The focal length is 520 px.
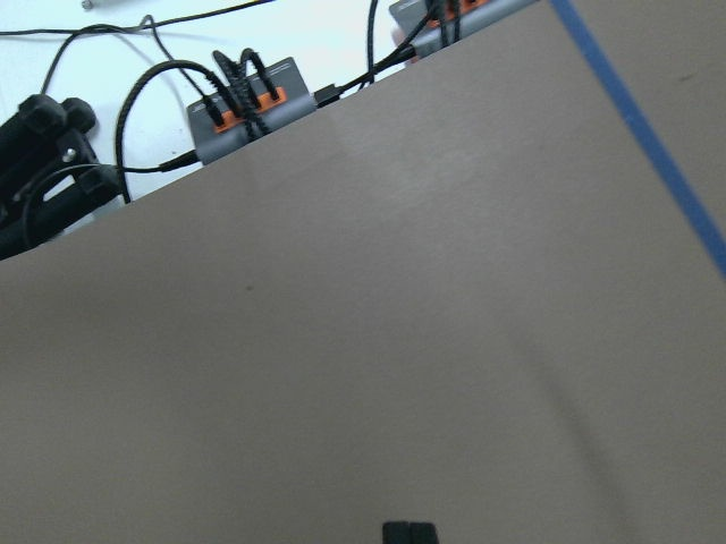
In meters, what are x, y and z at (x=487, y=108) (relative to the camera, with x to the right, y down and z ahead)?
(0.066, -0.087, 0.282)

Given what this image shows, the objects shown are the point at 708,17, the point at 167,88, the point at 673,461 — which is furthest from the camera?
the point at 167,88

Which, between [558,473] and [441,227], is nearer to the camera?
[558,473]

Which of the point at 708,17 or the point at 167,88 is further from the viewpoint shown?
the point at 167,88

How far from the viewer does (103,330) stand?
28.2 cm

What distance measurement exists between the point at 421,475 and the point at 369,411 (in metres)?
0.037

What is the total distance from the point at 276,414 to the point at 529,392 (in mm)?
122

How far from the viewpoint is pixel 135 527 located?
25.4 centimetres

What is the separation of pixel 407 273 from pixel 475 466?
0.317 feet

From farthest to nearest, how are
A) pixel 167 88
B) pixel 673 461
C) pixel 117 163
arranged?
pixel 167 88 > pixel 117 163 > pixel 673 461

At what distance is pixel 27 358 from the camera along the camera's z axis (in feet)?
0.930

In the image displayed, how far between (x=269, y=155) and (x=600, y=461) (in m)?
0.226

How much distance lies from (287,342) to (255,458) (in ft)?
0.188

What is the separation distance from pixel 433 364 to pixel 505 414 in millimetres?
40

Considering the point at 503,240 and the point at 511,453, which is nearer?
the point at 511,453

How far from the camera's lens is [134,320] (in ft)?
0.921

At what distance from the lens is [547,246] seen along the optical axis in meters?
0.260

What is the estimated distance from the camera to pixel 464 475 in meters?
0.240

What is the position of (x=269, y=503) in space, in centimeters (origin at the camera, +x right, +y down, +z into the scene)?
(-4.5, 11.1, 24.8)

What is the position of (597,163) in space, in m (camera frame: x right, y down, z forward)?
(0.118, -0.054, 0.266)

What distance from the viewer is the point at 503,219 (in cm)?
26.6

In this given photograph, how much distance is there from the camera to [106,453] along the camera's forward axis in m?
0.265

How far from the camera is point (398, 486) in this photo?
24.3 centimetres
